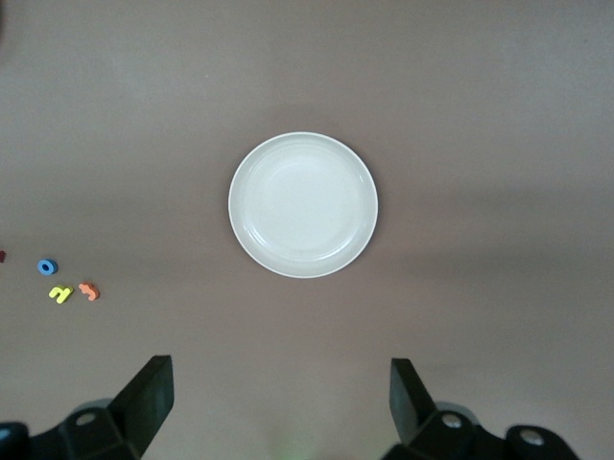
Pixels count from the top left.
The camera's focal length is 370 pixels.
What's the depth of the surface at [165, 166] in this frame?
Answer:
516 millimeters.
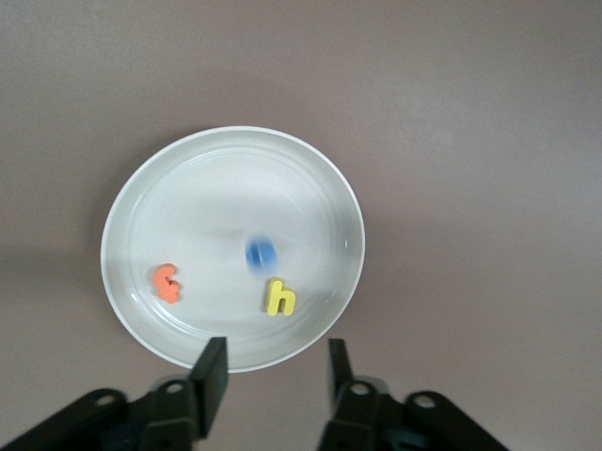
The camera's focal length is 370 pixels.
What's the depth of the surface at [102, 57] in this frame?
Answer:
238 millimeters.
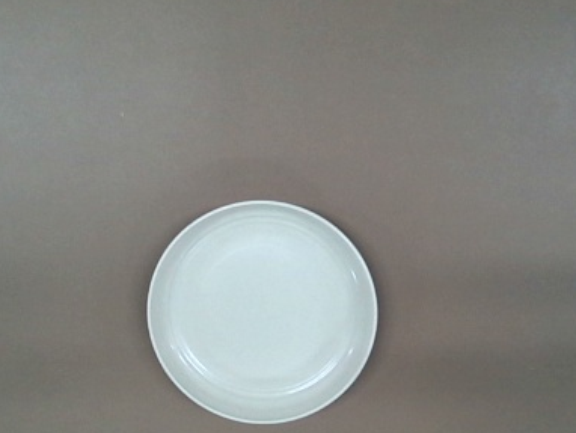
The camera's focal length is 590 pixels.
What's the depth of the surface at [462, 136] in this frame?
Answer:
501 millimeters.
